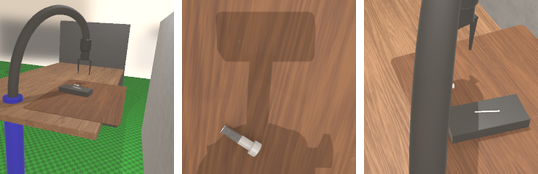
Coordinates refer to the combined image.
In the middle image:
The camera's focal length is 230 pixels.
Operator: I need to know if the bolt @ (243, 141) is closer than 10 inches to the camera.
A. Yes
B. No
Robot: A. Yes
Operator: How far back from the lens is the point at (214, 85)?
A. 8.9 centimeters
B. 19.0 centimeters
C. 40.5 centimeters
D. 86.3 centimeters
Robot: B. 19.0 centimeters
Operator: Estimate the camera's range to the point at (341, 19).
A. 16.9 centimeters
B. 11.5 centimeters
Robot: A. 16.9 centimeters
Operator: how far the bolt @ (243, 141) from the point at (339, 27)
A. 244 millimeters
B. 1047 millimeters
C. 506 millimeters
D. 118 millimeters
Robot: D. 118 millimeters
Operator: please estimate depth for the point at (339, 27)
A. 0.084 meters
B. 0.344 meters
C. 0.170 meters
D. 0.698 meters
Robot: C. 0.170 meters
